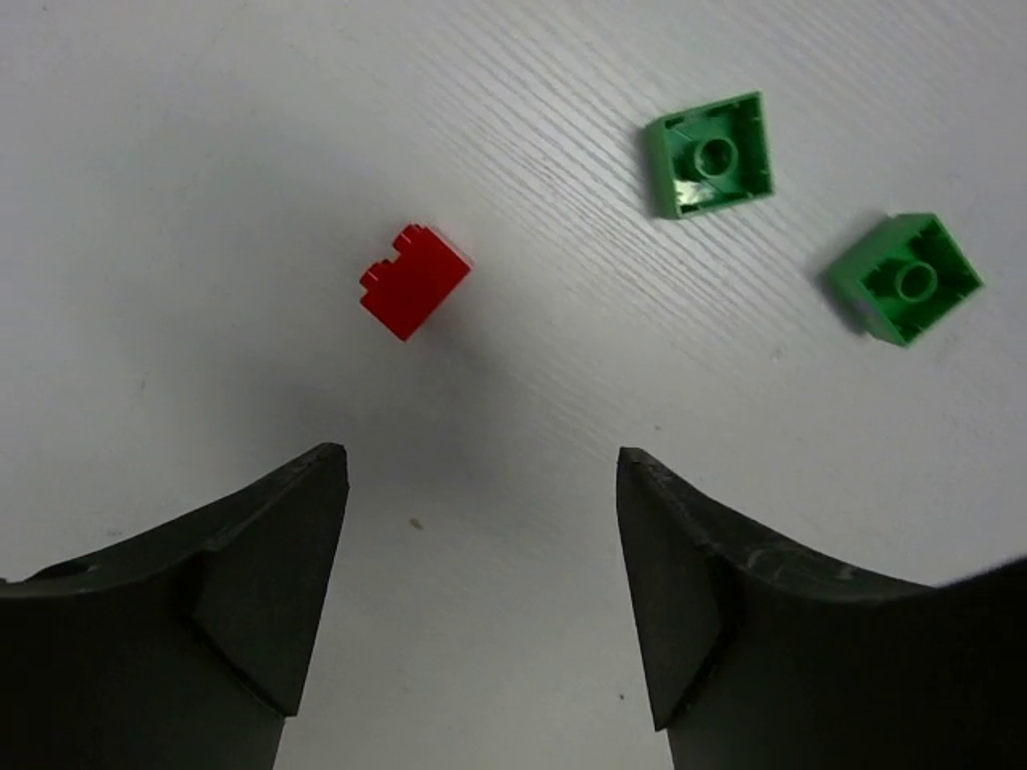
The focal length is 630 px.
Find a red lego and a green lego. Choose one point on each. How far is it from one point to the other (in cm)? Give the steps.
Red lego: pixel (411, 284), depth ≈ 19.7 cm
Green lego: pixel (708, 151), depth ≈ 20.2 cm
Difference in the image plane ≈ 10.4 cm
Depth difference = 20.2 − 19.7 = 0.5 cm
Total distance = √(difference in the image plane² + depth difference²) = √(10.4² + 0.5²) = 10.4 cm
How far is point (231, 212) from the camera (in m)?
0.220
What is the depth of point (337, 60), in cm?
20.7
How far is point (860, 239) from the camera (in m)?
0.224
